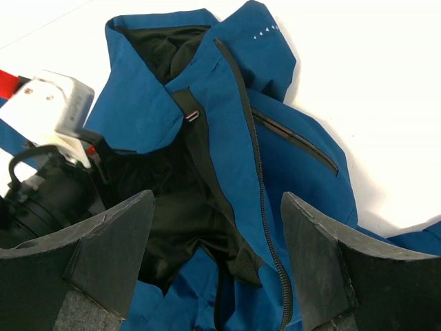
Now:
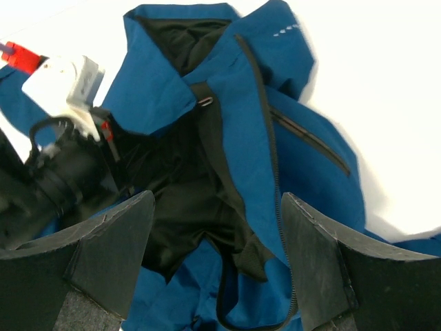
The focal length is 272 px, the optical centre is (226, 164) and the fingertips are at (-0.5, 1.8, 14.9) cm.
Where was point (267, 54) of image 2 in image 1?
[247, 57]
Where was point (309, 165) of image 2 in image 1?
[296, 166]
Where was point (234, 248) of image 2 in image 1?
[228, 255]
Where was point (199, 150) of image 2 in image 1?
[187, 158]
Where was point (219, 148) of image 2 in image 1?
[206, 155]
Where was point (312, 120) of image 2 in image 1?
[297, 120]
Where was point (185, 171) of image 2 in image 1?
[174, 179]
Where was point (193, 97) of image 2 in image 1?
[180, 112]
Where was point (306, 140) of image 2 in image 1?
[292, 141]
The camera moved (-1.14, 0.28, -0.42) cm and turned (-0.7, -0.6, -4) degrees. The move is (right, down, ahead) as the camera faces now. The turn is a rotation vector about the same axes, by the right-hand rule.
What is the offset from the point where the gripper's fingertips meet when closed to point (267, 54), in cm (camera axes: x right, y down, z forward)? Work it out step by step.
Match in image 1: (247, 57)
Lens distortion: small
Without the rotation = (247, 57) rotated by (0.7, 0.6, 4) degrees = (258, 55)
Disparity in x = 258 - 267 = -9 px, too small to triangulate
Estimated depth ~ 32.4 cm
Right of the camera = (x - centre x) * depth / focal length = (267 - 226) * 32.4 / 272 = 4.9 cm
Down from the camera = (y - centre y) * depth / focal length = (54 - 164) * 32.4 / 272 = -13.1 cm
Offset = (right, down, depth) - fingertips = (4.9, -13.1, 32.4) - (-0.5, 1.8, 14.9) = (5.4, -14.9, 17.5) cm
Between the fingers? no
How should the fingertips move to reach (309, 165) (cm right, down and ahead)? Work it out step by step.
Match in image 1: (296, 166)
Lens distortion: small
Without the rotation = (296, 166) rotated by (0.7, 0.6, 4) degrees = (299, 168)
Disparity in x = 299 - 309 = -10 px
Pixels from centre = 299 - 226 = 73 px
Depth = (focal length * move right - pixels from centre * move ahead) / disparity = (272 * (-1.14) - 73 * (-0.42)) / (-10) = (-310.08 - (-30.66)) / (-10) = -279.42 / (-10) = 27.9 cm
Right of the camera = (x - centre x) * depth / focal length = (309 - 226) * 27.9 / 272 = 8.5 cm
Down from the camera = (y - centre y) * depth / focal length = (165 - 164) * 27.9 / 272 = 0.1 cm
Offset = (right, down, depth) - fingertips = (8.5, 0.1, 27.9) - (-0.5, 1.8, 14.9) = (9.0, -1.7, 13.0) cm
Between the fingers? no
